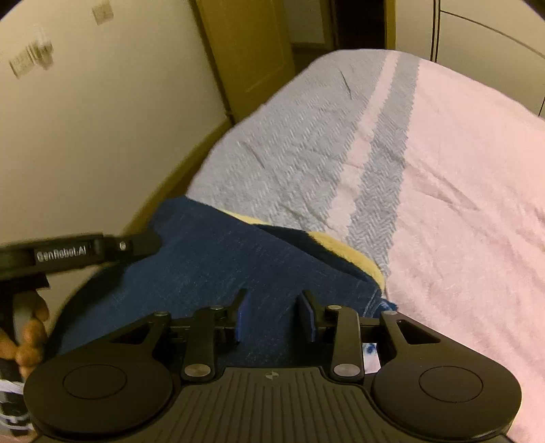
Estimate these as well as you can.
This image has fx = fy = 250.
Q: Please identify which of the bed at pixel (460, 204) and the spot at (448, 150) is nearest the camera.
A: the bed at pixel (460, 204)
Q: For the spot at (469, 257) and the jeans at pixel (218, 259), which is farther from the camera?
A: the spot at (469, 257)
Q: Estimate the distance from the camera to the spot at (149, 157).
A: 43.6 in
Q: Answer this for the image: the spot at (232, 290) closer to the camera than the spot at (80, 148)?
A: yes
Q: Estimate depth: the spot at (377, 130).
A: 17.3 in
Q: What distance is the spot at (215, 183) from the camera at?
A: 16.8 in
